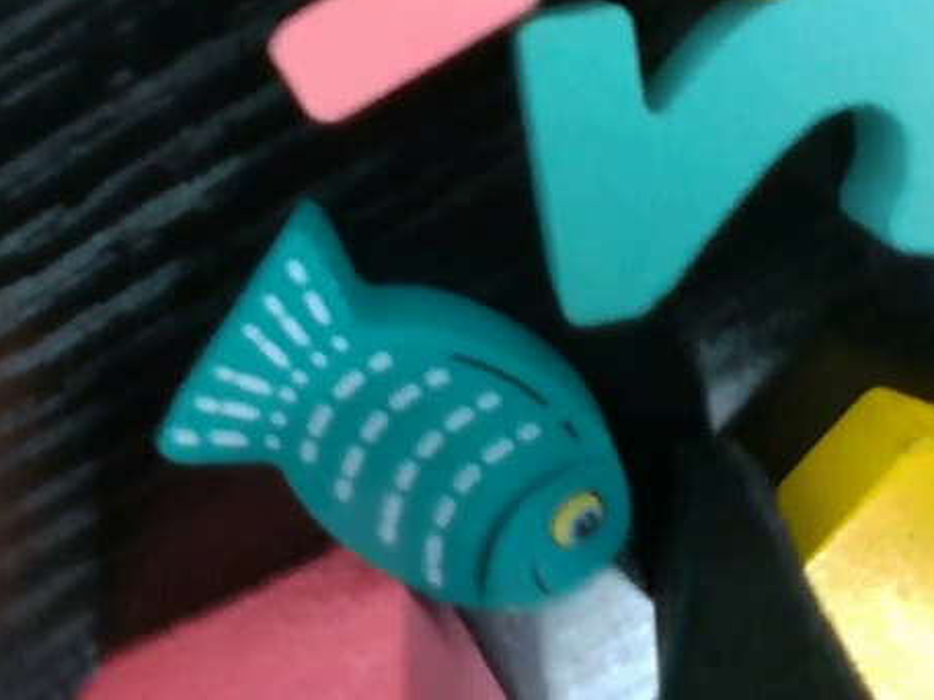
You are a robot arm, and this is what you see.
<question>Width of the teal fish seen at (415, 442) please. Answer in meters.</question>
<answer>Around 0.024 meters across.</answer>
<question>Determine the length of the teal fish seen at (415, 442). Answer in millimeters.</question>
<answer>It's about 39 millimeters long.</answer>
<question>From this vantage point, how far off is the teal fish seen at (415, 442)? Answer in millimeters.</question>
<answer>104 millimeters.</answer>
